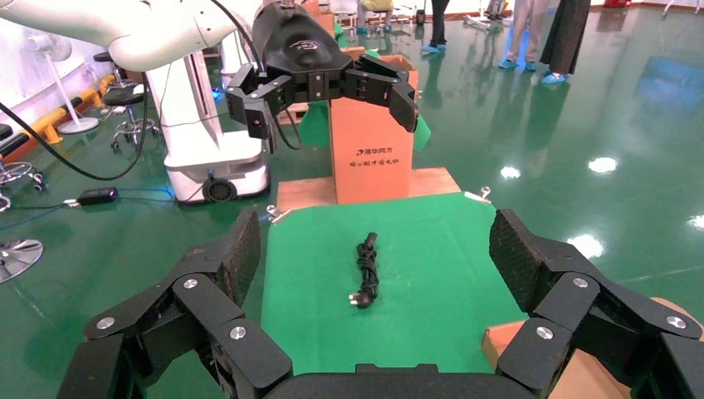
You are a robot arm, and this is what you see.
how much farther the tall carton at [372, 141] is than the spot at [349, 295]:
27.4 centimeters
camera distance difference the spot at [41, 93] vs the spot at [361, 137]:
93.3 centimeters
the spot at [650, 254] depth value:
102.4 centimeters
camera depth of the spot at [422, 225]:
91.1 centimeters
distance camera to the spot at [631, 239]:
108.4 centimeters
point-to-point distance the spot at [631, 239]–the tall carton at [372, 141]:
84.0 centimeters
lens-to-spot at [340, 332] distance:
65.7 centimeters
